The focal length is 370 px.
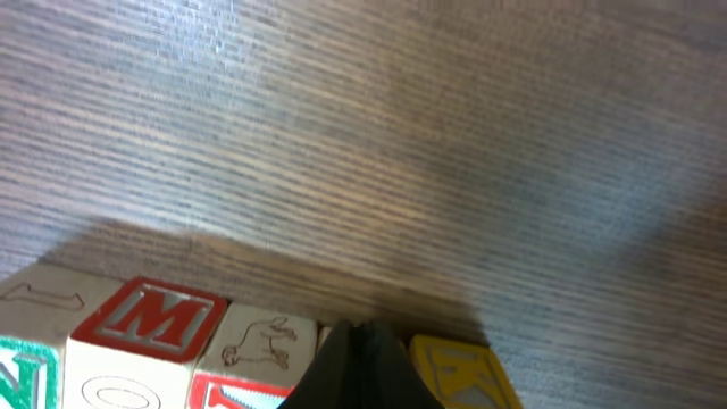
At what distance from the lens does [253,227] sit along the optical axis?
111 mm

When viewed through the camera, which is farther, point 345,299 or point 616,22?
point 345,299

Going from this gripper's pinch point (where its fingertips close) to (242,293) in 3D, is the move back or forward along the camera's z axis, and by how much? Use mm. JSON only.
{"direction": "forward", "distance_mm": 23}

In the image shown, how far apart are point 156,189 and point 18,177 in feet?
0.128

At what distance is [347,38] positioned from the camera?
0.310ft

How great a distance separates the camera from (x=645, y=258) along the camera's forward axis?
11.7cm

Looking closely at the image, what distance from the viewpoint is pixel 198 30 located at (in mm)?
93

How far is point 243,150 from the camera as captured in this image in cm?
10.4

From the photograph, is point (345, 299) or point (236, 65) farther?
point (345, 299)

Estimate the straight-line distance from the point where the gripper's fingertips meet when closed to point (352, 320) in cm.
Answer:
2.8

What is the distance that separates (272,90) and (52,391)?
0.307 feet

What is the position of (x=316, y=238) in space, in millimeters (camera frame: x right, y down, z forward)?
(-15, 10, 113)

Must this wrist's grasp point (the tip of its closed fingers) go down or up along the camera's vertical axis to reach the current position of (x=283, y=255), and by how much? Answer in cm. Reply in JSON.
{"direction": "up", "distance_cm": 1.8}

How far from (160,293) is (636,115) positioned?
148mm

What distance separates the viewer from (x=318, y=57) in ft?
0.315

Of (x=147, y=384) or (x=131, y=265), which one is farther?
(x=131, y=265)

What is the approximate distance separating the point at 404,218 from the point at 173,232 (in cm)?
7.0

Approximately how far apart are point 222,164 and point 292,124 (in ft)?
0.077

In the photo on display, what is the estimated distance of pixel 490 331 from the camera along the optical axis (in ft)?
0.412

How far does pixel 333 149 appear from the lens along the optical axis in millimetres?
104

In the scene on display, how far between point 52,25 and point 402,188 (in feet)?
0.328

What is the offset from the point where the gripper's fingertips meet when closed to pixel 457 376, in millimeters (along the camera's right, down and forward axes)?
(29, 17, 14)

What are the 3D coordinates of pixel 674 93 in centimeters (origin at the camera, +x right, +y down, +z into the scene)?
(8.5, -3.1, 10.0)

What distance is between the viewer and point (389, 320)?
12.3cm

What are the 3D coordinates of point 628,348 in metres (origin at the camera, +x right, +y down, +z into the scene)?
(0.094, 0.050, 0.129)
